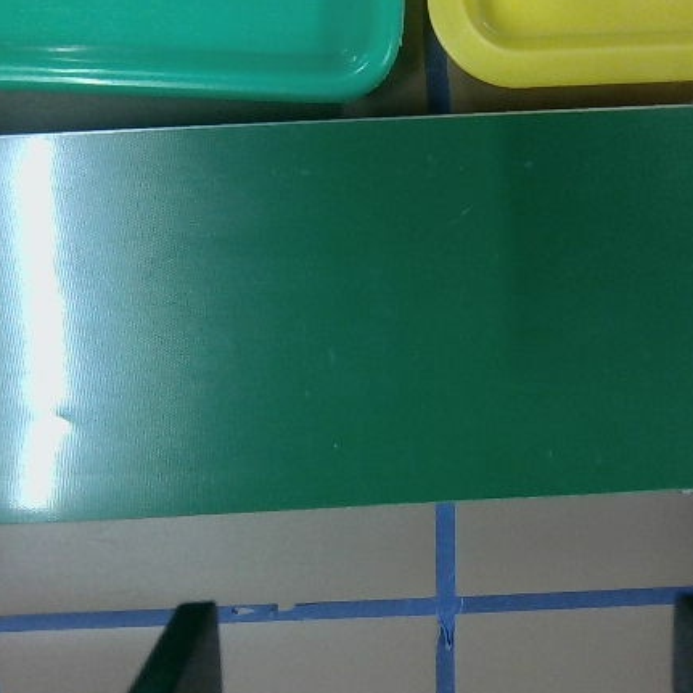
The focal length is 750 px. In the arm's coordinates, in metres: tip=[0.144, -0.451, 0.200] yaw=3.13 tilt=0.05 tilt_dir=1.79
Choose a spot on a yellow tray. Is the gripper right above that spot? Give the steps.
Yellow tray: at (520, 21)
Spot straight below the gripper: (412, 433)
Error right in the image ~ 0.052 m
Error up in the image ~ 0.168 m
Image right, in the arm's axes = (cos(yaw), sin(yaw)) = (cos(3.13), sin(3.13)) = (-1.000, 0.012)
Image up, in the arm's axes = (-sin(yaw), cos(yaw)) = (-0.012, -1.000)
Move = error right * image right + error up * image up = 0.052 * (-1.000, 0.012) + 0.168 * (-0.012, -1.000) = (-0.054, -0.167) m
New position = tip + move = (0.144, -0.451) + (-0.054, -0.167) = (0.090, -0.618) m
Distance to move = sqrt((-0.054)**2 + (-0.167)**2) = 0.176 m
Lined up (within 0.02 m)? 0.176 >= 0.02, so no
